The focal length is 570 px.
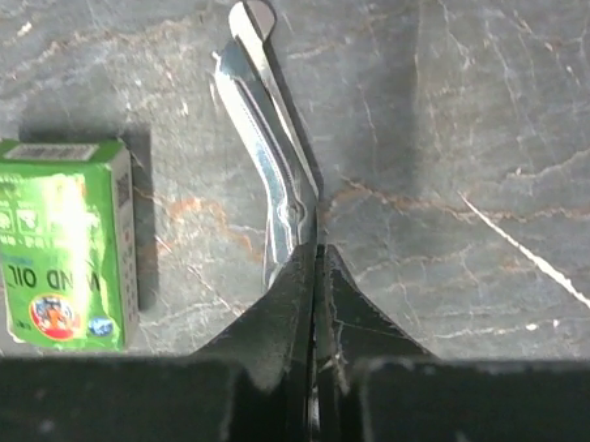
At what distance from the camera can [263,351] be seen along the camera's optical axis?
0.082m

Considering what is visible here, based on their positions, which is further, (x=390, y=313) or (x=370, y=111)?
(x=390, y=313)

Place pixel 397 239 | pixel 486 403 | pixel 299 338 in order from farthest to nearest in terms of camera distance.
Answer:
pixel 397 239 → pixel 299 338 → pixel 486 403

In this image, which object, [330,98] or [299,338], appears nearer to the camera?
[299,338]

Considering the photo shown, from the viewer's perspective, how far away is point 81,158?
5.79 inches

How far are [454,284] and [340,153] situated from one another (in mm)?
53

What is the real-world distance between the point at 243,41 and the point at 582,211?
103 mm

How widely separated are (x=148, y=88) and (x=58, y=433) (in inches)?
5.11

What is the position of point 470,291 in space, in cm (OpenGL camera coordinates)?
(5.3, -2.1, -16.7)

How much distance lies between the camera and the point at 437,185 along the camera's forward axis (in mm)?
154

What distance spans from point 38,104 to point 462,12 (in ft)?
0.378

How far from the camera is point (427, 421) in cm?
3.2

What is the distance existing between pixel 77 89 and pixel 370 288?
0.100m

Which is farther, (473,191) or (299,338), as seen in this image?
(473,191)

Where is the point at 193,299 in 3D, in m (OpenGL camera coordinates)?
(-0.031, -0.024, -0.178)

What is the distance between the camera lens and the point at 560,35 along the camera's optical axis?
0.440 ft

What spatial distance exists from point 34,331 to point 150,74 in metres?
0.080

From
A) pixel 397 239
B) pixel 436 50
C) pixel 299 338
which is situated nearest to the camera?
pixel 299 338

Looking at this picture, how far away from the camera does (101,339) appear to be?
6.49 inches

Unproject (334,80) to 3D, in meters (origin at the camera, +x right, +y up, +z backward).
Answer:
(0.011, 0.037, -0.145)

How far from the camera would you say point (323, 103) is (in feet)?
0.484

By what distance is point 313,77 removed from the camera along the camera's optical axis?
0.145 metres

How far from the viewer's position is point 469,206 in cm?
15.6
